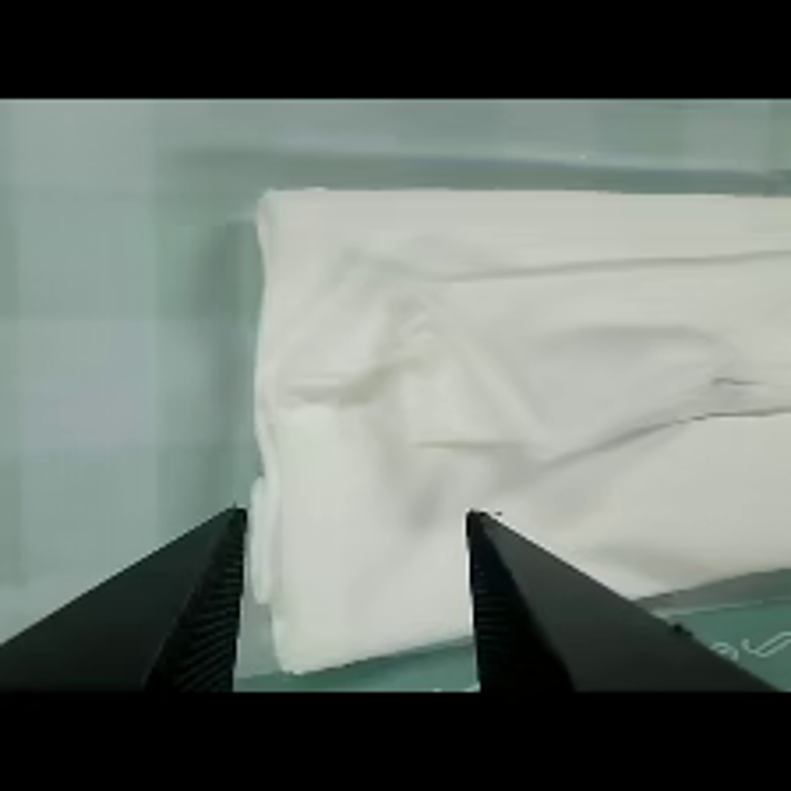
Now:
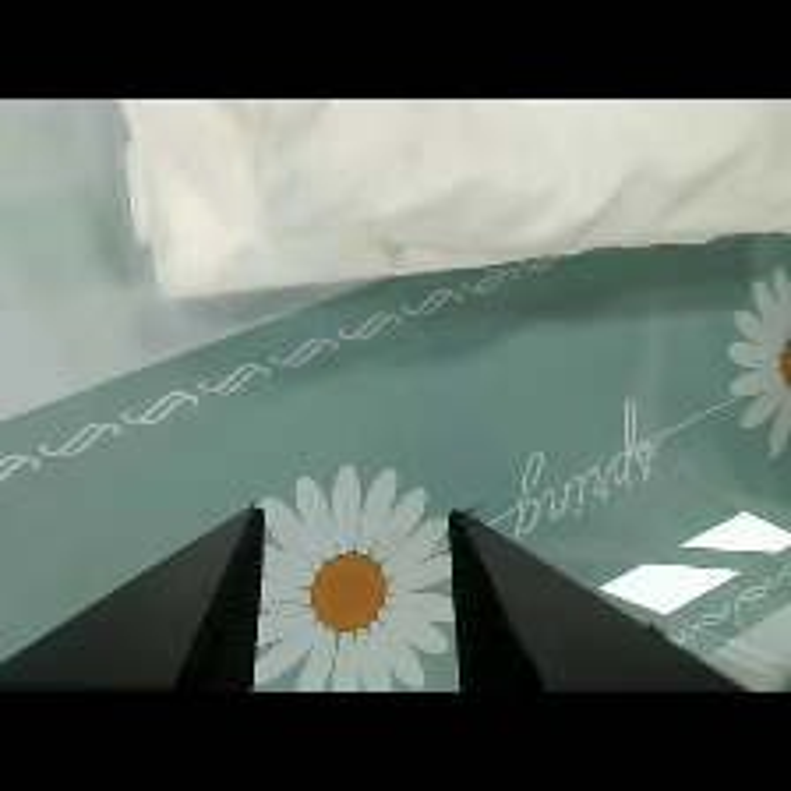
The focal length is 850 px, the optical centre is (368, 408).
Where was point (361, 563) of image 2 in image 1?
out of view
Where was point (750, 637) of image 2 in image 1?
out of view
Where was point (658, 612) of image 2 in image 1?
out of view
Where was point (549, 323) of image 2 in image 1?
out of view
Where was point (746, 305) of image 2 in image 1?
out of view
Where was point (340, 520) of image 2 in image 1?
out of view
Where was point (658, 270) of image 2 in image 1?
out of view
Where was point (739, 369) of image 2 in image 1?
out of view
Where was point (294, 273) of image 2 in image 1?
[651, 575]
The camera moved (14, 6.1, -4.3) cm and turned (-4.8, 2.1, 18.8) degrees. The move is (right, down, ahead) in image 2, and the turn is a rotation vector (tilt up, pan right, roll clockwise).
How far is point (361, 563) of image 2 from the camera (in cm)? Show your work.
Same point in image 1: out of view, so can't triangulate
Depth by eye ≈ 39.4 cm
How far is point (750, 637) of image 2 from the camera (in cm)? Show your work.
Same point in image 1: out of view, so can't triangulate
Depth by eye ≈ 48.9 cm
